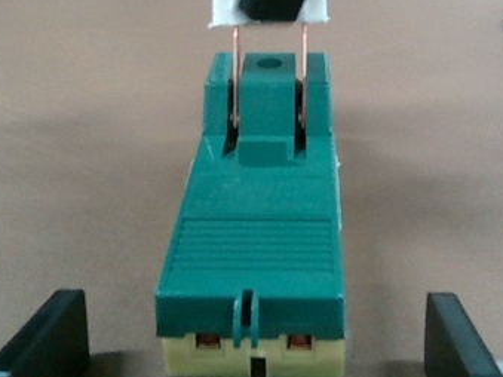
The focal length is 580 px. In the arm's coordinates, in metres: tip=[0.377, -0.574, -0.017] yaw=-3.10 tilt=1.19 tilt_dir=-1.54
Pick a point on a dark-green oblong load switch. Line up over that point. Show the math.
Dark-green oblong load switch: at (252, 235)
Where the gripper would land: (254, 326)
Error right in the image ≈ 0.001 m
Error up in the image ≈ -0.004 m
Image right, in the arm's axes = (cos(yaw), sin(yaw)) = (cos(-3.10), sin(-3.10)) = (-0.999, -0.042)
Image up, in the arm's axes = (-sin(yaw), cos(yaw)) = (0.042, -0.999)
Move = error right · image right + error up · image up = 0.001 · (-0.999, -0.042) + (-0.004) · (0.042, -0.999) = (-0.001, 0.004) m
New position = tip + move = (0.377, -0.574) + (-0.001, 0.004) = (0.376, -0.570) m
Length of the move = √((-0.001)² + 0.004²) = 0.004 m
Lined up to begin with (within 0.02 m)? 0.004 < 0.02, so yes
